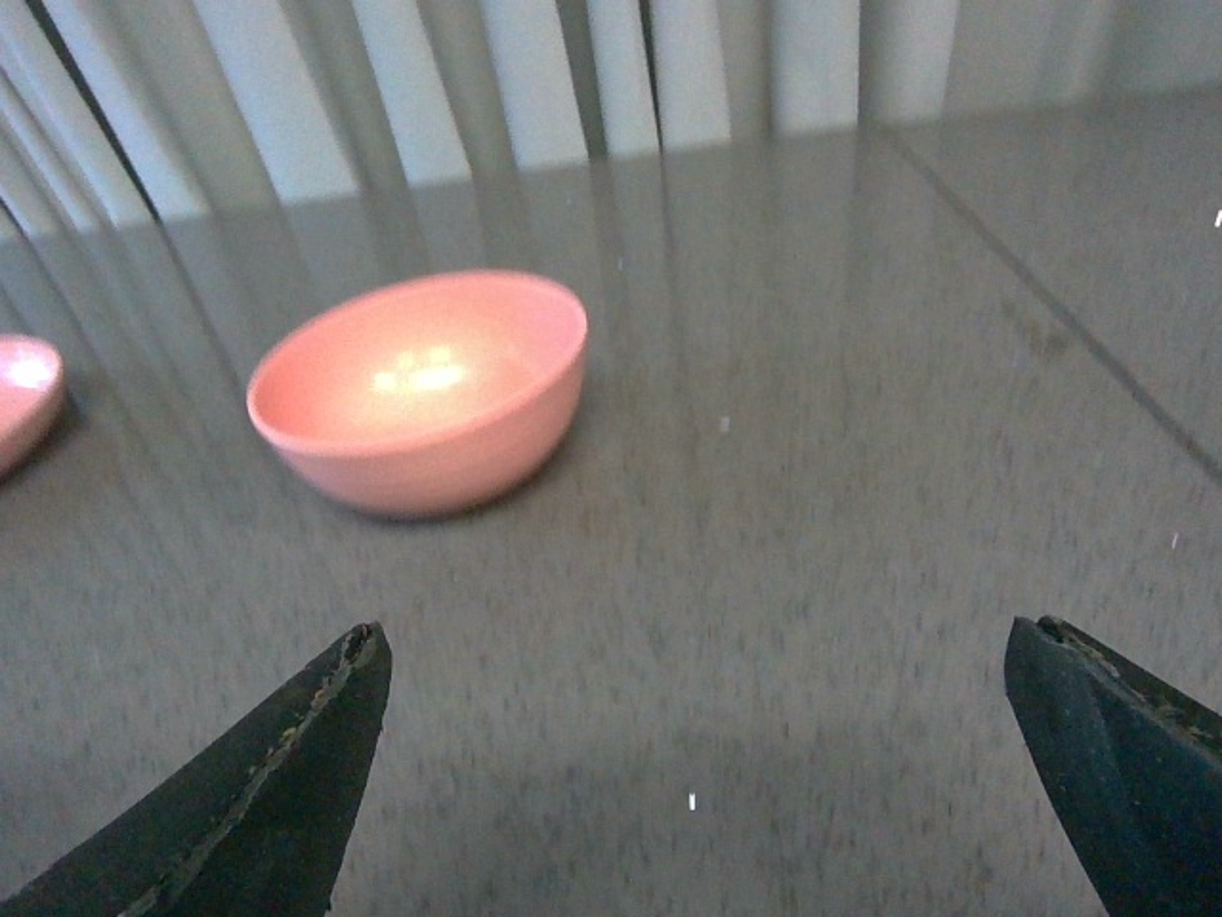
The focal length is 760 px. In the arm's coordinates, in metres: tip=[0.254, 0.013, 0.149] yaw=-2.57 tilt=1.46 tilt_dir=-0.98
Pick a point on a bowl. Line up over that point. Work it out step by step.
Bowl: pixel (419, 388)
Spot straight below the gripper: below the image
Offset right in the image ≈ -0.117 m
Offset up in the image ≈ 0.249 m
Image right, in the arm's axes = (cos(yaw), sin(yaw)) = (cos(-2.57), sin(-2.57)) = (-0.841, -0.541)
Image up, in the arm's axes = (-sin(yaw), cos(yaw)) = (0.541, -0.841)
Move = offset right × image right + offset up × image up = -0.117 × (-0.841, -0.541) + 0.249 × (0.541, -0.841) = (0.233, -0.146) m
Goal = tip + move = (0.254, 0.013) + (0.233, -0.146) = (0.487, -0.133) m
Length of the move = √(0.233² + (-0.146)²) = 0.275 m
Lined up before moving (within 0.02 m)? 0.275 ≥ 0.02, so no
